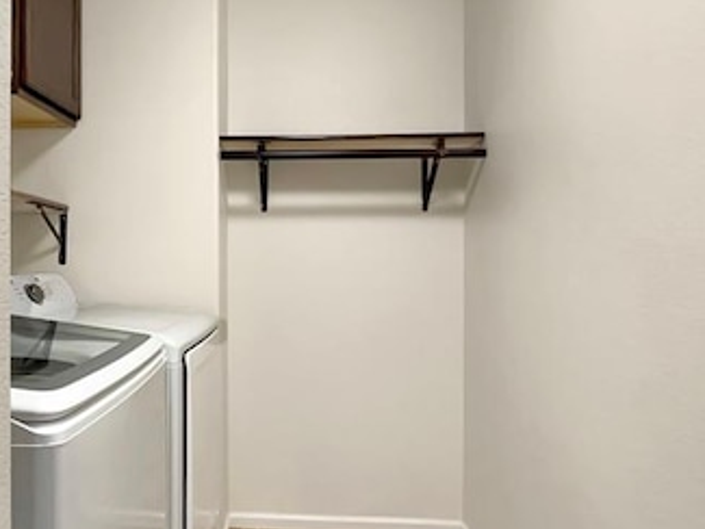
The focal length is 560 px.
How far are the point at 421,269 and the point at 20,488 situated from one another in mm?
2015

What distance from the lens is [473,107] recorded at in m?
2.44

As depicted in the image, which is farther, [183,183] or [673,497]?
[183,183]

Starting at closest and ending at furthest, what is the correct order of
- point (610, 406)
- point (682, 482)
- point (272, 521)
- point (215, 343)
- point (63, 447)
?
point (63, 447), point (682, 482), point (610, 406), point (215, 343), point (272, 521)

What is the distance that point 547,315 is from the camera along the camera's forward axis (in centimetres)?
174

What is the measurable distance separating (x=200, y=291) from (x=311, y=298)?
1.85 feet

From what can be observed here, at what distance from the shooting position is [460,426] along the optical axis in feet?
8.45

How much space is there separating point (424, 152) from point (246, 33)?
976 mm

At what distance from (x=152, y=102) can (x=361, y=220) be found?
3.31ft

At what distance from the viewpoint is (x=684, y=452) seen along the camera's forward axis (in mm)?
1157

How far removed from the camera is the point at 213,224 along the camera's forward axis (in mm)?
2139

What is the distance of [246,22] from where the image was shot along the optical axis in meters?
2.48

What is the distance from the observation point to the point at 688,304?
3.78 ft

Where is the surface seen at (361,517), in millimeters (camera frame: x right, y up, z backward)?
(10, -1114, -2518)

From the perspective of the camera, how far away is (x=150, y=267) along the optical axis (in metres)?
2.11

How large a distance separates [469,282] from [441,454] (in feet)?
2.49

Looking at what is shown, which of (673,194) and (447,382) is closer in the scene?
(673,194)

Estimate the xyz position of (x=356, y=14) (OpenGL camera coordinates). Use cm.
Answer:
(-1, 110, -253)

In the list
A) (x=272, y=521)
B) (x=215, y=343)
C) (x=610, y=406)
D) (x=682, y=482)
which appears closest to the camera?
(x=682, y=482)

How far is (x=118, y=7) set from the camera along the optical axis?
2.11 metres

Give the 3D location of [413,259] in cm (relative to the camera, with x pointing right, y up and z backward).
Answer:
(23, 2, -256)

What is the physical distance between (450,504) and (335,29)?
84.2 inches

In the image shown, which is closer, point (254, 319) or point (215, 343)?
point (215, 343)
